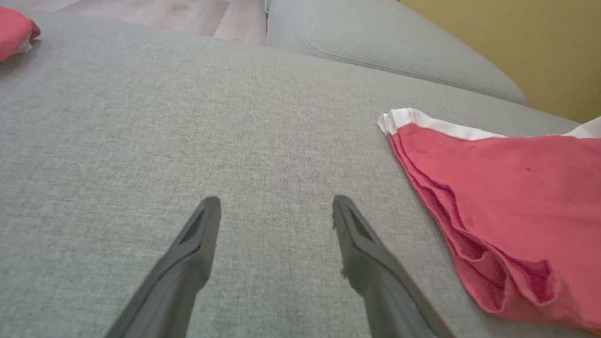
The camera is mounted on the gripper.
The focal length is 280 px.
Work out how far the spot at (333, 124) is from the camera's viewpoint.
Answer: ~22.2 cm
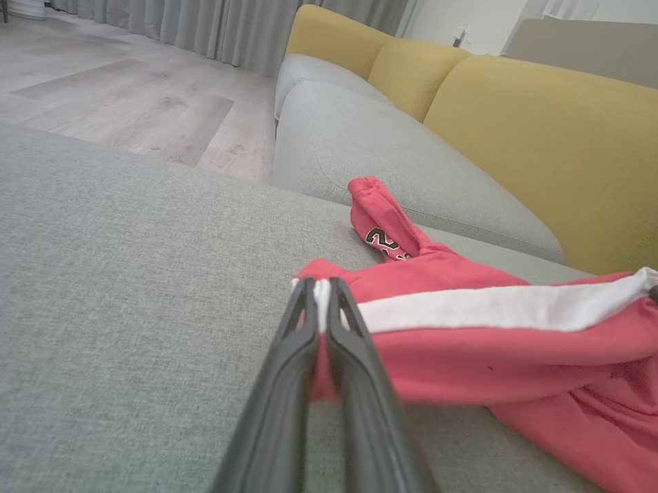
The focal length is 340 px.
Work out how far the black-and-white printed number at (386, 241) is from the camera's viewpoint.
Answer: ~27.2 cm
